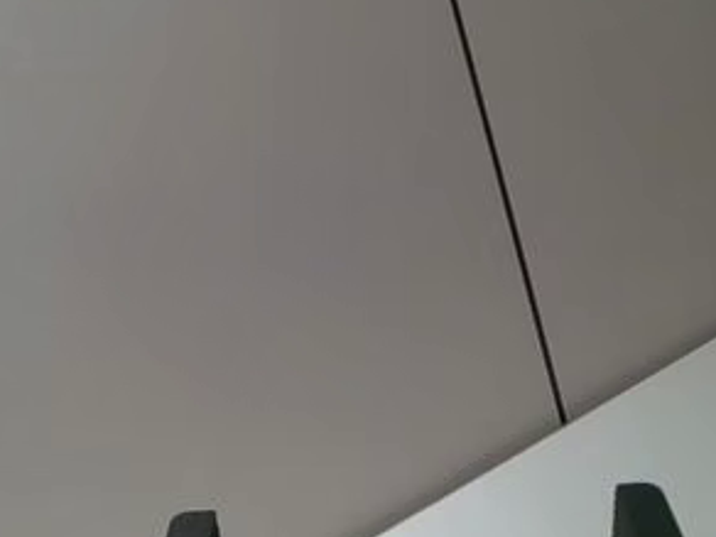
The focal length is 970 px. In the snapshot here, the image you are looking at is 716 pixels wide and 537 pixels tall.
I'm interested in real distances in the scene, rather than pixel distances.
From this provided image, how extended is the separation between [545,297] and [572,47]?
0.15 m

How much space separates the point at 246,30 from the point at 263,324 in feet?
0.50

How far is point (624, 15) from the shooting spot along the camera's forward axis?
0.57m

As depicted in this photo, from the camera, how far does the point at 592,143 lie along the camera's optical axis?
584 mm

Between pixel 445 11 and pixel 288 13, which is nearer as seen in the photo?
pixel 288 13

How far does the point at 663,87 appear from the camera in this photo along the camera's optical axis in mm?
599

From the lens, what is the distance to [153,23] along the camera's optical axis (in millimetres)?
456

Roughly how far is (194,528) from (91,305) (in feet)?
1.04

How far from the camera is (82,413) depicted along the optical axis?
1.576ft

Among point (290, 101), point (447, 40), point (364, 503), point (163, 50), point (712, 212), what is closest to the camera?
point (163, 50)

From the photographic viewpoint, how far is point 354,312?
53.6 cm

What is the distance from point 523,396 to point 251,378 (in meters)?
0.18

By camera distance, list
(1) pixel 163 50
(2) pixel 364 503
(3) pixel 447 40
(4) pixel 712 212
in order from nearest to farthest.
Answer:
(1) pixel 163 50 → (3) pixel 447 40 → (2) pixel 364 503 → (4) pixel 712 212

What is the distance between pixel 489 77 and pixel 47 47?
241 millimetres

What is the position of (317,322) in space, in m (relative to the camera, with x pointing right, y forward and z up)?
(-0.022, 0.527, -0.028)

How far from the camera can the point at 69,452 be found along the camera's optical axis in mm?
482

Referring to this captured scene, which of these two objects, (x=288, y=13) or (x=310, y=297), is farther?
(x=310, y=297)

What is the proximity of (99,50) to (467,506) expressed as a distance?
31.9 cm

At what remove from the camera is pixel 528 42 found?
1.804 feet

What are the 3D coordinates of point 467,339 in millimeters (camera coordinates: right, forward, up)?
(64, 573, -41)

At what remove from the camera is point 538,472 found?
1.870ft

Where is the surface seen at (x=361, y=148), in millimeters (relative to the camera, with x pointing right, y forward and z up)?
(2, 518, 65)

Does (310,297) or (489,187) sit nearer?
(310,297)
